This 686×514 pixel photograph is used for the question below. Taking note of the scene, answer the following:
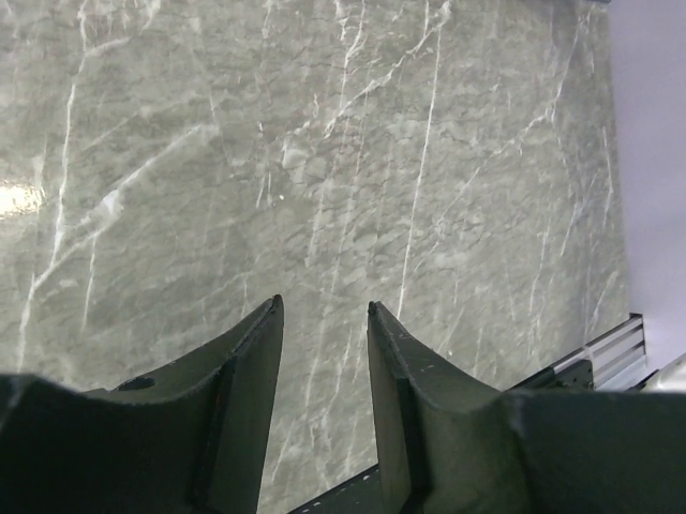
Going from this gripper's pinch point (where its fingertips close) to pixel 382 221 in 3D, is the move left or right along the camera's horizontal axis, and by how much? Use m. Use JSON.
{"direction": "right", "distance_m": 0.044}

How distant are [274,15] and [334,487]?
398 mm

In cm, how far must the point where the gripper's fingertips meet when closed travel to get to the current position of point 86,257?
19.0

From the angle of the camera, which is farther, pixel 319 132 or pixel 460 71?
pixel 460 71

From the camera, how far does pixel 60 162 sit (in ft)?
0.828

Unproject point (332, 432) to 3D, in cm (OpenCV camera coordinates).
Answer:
(-0.7, 15.0, 36.3)

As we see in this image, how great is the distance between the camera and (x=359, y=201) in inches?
14.80

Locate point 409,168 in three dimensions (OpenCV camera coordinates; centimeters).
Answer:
(6.7, -8.9, 40.9)

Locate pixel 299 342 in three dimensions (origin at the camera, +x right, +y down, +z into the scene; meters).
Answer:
(-0.034, 0.068, 0.344)

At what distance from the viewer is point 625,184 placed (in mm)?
665

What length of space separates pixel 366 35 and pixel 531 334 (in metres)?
0.396

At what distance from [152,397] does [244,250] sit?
0.260 m

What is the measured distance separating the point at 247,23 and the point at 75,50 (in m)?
0.122

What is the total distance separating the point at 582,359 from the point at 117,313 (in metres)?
0.597

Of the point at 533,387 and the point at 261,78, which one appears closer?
the point at 261,78

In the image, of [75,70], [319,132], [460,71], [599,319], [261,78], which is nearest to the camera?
[75,70]

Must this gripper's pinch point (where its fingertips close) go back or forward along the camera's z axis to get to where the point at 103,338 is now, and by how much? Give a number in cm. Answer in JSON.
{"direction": "forward", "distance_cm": 11.7}

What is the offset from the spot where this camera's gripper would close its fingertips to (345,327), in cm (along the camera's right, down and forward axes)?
(1.0, 4.1, 22.0)

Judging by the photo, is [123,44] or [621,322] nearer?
[123,44]

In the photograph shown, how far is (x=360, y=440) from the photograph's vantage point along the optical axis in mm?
380

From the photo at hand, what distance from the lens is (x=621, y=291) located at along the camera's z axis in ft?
2.171

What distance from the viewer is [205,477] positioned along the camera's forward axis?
69 millimetres

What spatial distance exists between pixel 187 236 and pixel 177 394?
24.6cm

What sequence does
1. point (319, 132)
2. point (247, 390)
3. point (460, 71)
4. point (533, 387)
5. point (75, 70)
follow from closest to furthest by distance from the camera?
1. point (247, 390)
2. point (75, 70)
3. point (319, 132)
4. point (460, 71)
5. point (533, 387)

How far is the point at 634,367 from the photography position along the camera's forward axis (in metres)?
0.690

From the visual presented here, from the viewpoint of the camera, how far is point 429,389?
0.075m

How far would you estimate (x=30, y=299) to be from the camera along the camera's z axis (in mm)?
245
